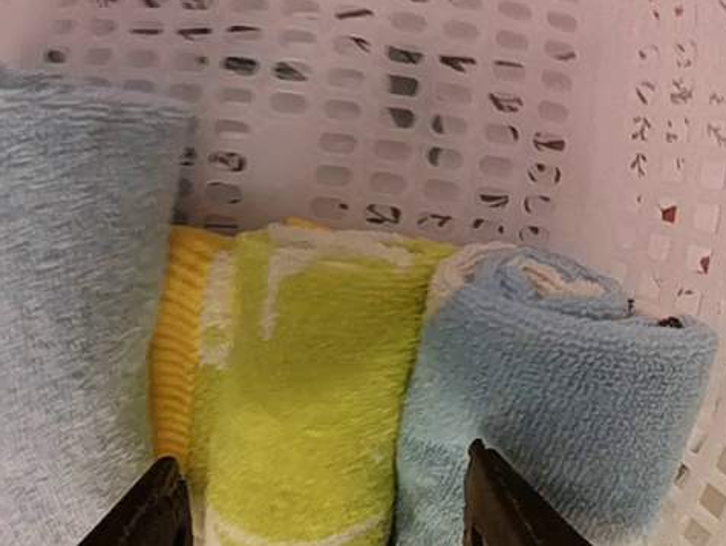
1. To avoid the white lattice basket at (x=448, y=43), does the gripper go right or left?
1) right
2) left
2
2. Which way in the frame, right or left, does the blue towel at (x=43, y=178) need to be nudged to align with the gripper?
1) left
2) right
2
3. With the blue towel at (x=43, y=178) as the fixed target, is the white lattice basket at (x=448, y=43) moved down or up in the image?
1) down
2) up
1
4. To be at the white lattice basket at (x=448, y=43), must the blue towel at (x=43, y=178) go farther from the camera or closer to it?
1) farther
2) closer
1
